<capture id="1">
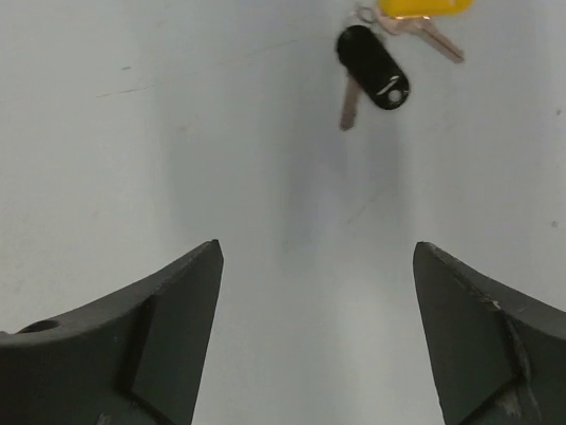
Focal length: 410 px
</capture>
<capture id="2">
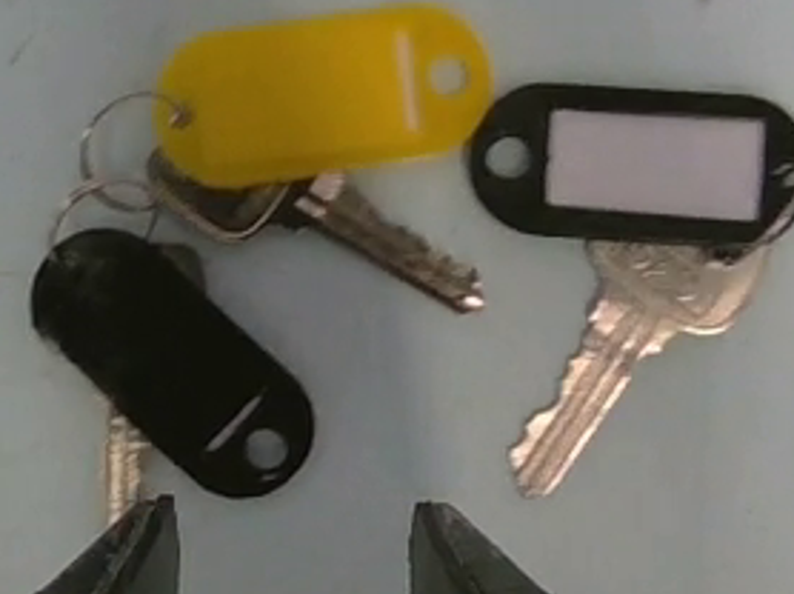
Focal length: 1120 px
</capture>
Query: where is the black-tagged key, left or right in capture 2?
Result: Left
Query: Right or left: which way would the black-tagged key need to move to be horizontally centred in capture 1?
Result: Left
